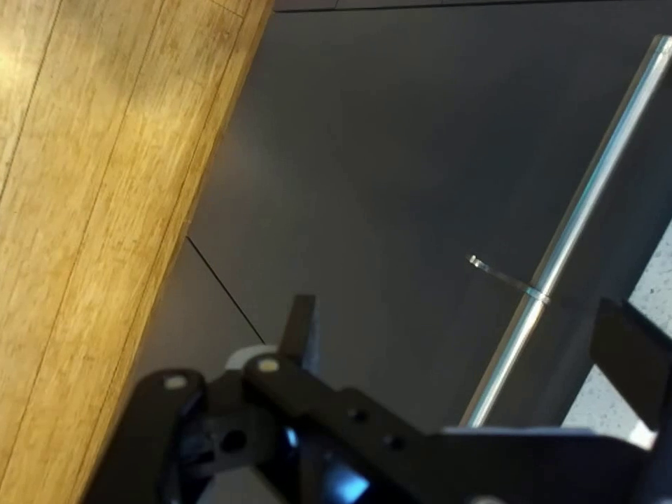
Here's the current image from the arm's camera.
Which is nearer to the camera, would you say: the point at <304, 381> or the point at <436, 380>? point at <304, 381>
Where in the image can you see the handle? <567, 246>
Please determine how far apart the point at <278, 134> and the point at <456, 96> are. In mm, please. Just the number. 343
